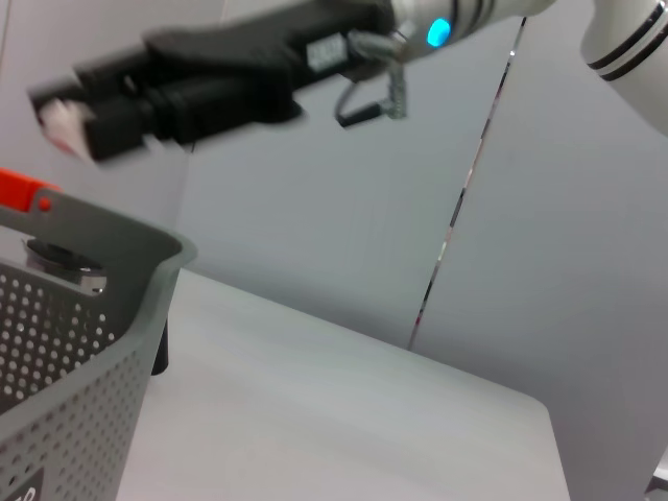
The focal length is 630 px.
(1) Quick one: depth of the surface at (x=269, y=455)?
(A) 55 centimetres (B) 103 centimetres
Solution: (A)
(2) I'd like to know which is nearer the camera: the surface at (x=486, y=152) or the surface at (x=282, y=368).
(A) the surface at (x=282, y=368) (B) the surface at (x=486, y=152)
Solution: (A)
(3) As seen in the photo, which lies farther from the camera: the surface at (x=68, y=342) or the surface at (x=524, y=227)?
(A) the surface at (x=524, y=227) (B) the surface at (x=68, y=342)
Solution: (A)
